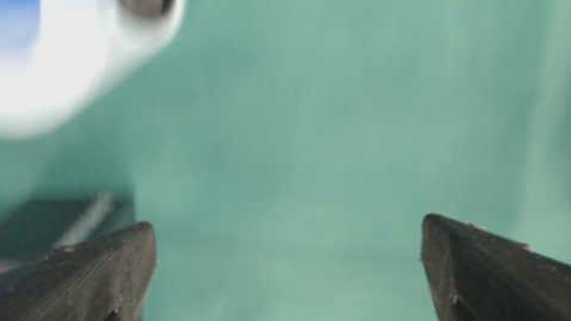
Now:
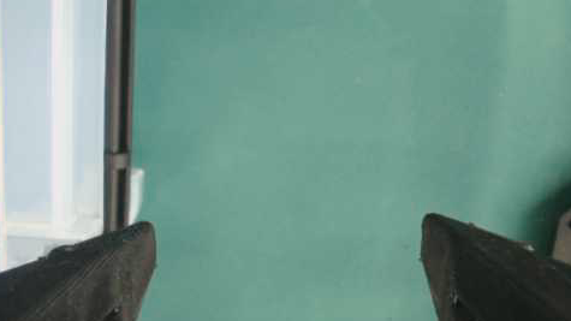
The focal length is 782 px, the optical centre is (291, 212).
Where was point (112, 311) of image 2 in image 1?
on the gripper
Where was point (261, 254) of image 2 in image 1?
[315, 75]
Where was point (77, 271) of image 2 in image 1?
on the gripper
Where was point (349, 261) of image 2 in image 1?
[410, 82]
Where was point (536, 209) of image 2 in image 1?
out of view
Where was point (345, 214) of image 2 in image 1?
[407, 27]
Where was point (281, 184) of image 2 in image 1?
out of view
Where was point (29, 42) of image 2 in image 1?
out of view
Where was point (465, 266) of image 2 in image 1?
on the gripper
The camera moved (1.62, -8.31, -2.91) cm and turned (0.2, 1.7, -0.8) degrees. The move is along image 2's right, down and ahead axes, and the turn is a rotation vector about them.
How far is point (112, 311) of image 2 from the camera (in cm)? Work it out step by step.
Same point in image 1: it moves with the camera, so can't triangulate
Depth by eye ≈ 13.3 cm
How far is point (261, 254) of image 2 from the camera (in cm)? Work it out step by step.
Same point in image 1: (315, 75)
Lens distortion: small
Corrected for the turn = (315, 75) rotated by (-0.2, -1.7, 0.8) degrees = (294, 78)
Disparity in y = 78 − 254 = -176 px
Pixels from centre = 78 − 212 = -134 px
Depth = (focal length × move down − pixels from centre × move ahead) ÷ disparity = (782 × (-8.31) − (-134) × (-2.91)) ÷ (-176) = (-6498.42 − 389.94) ÷ (-176) = -6888.36 ÷ (-176) = 39.1 cm
